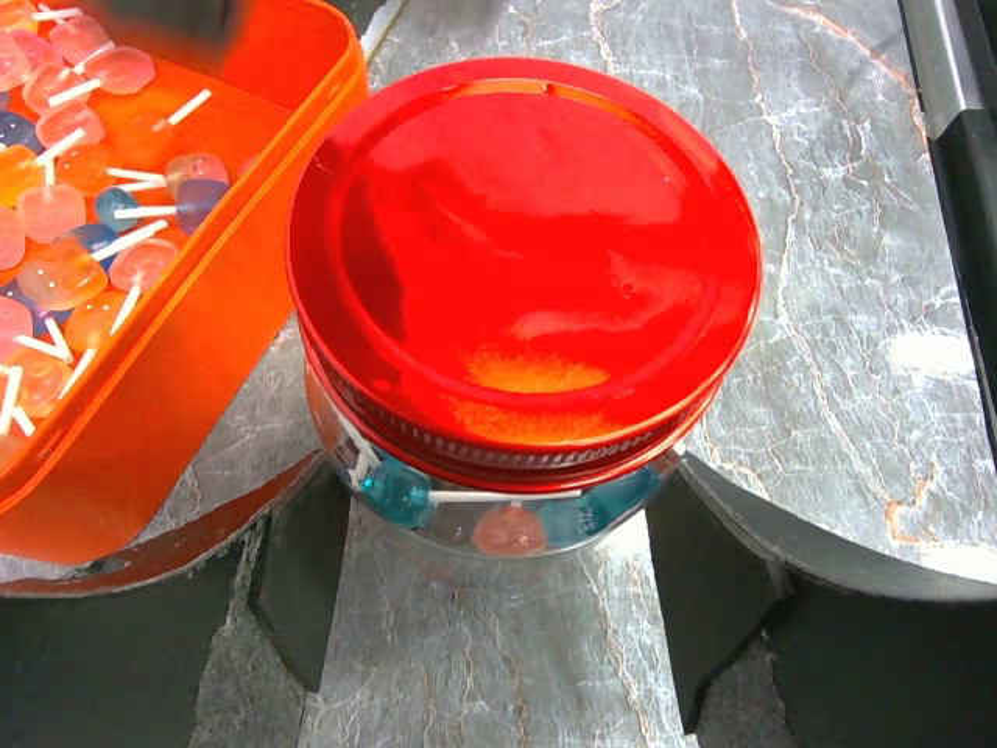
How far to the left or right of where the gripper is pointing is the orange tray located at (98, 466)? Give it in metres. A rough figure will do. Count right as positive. -0.10
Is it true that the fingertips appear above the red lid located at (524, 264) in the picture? no
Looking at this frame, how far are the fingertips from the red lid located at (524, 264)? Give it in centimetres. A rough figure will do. 8
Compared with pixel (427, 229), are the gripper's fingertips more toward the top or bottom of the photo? bottom
